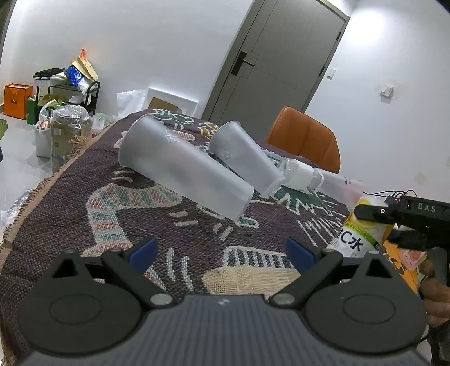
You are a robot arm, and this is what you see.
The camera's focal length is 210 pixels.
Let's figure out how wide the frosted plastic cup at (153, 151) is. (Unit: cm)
6.5 cm.
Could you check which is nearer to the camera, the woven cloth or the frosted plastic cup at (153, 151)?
The woven cloth.
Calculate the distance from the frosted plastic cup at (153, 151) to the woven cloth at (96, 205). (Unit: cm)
9.9 cm.
